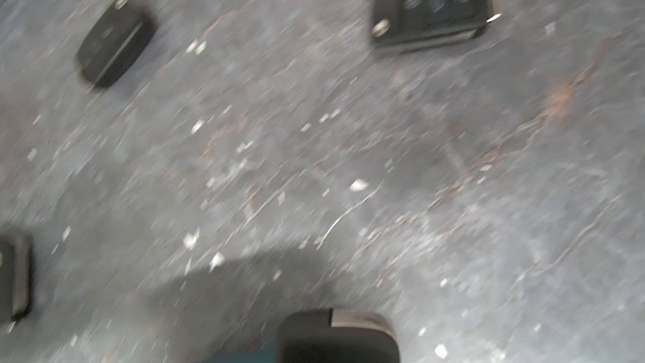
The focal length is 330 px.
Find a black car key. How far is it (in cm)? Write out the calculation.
Pixel: (425, 12)
Edges: (371, 19), (495, 4)
Span in the image = √((495 − 371)² + (19 − 4)²) = 125 px
True span ≈ 6.8 cm
Distance from the camera = focal length × true span ÷ span in the image = 330 × 6.8 ÷ 125 = 18.0 cm
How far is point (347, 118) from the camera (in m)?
0.211
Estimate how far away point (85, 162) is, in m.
0.257
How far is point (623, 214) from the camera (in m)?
0.178
